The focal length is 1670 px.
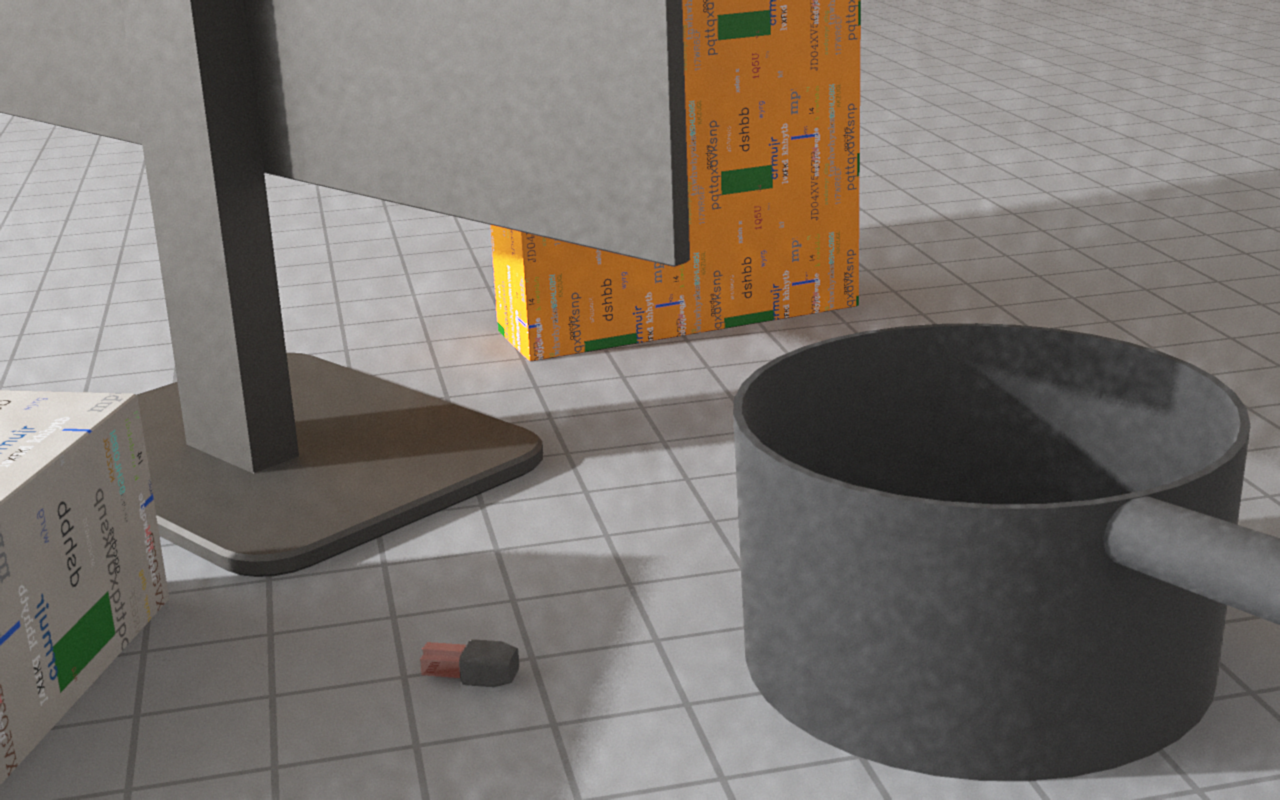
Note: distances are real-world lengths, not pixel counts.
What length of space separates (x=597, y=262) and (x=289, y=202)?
1.451ft

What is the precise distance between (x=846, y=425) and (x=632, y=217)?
13.1cm

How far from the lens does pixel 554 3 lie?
569mm

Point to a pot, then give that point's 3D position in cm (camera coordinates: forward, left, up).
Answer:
(992, 588), at (49.7, -10.5, -5.6)

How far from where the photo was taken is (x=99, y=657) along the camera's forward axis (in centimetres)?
60.5

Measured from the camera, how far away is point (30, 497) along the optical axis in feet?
1.82

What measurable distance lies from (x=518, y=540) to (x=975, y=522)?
0.845 feet

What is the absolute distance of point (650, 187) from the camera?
562mm

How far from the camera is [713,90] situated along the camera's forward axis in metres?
0.89

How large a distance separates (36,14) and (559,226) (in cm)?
37.2

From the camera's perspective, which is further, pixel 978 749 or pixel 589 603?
pixel 589 603

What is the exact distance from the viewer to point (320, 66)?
26.46 inches

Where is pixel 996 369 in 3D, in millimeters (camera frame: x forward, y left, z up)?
(644, -137, 12)

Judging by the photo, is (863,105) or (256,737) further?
(863,105)

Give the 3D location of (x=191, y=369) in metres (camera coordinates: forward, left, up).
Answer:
(0.763, 0.205, 0.014)

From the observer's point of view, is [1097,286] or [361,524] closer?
[361,524]

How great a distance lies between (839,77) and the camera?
920 millimetres

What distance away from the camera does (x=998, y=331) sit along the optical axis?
63.9cm
